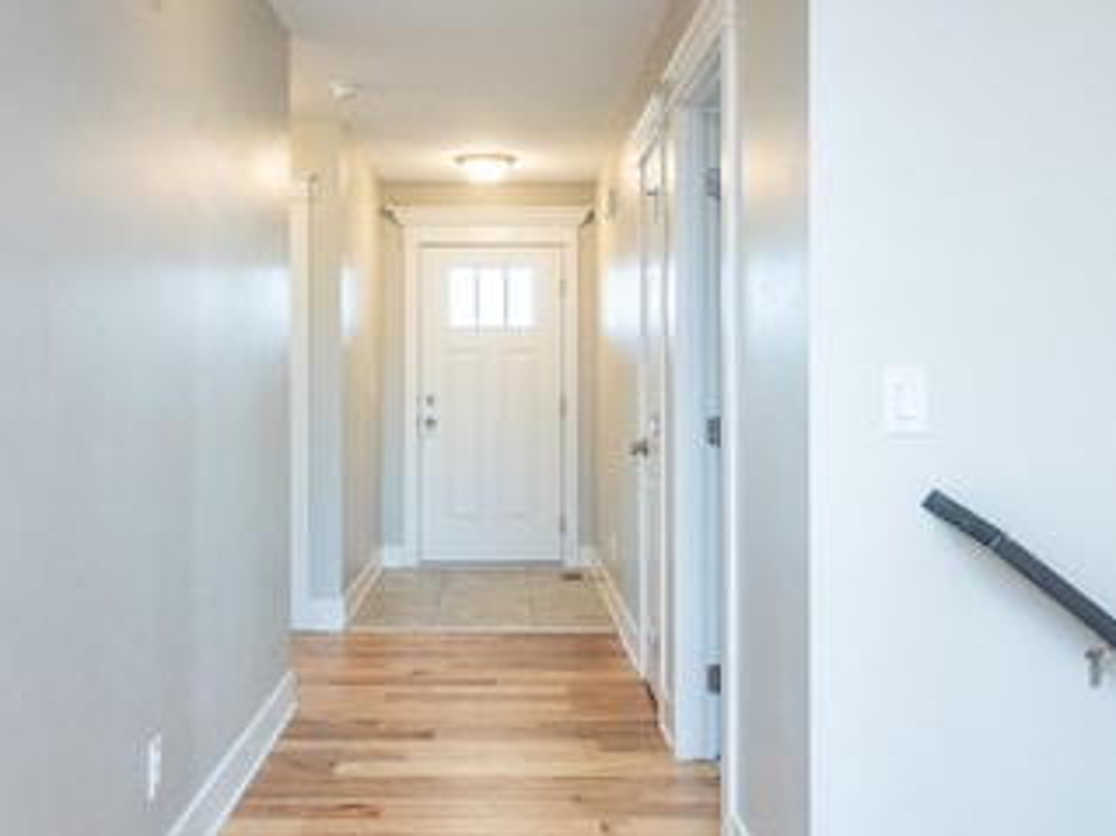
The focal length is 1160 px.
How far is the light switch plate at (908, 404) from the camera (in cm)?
209.8
